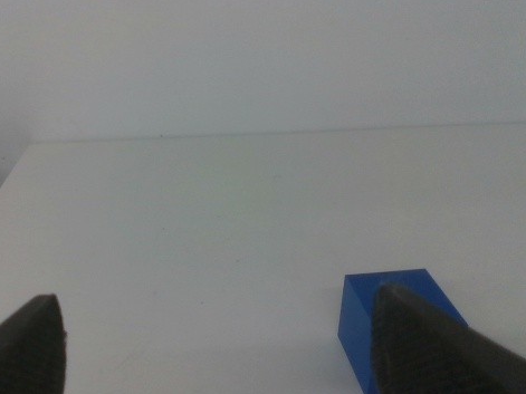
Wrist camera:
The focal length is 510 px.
The distance from the fingertips to the blue cube near (363, 284) is 20.4cm.
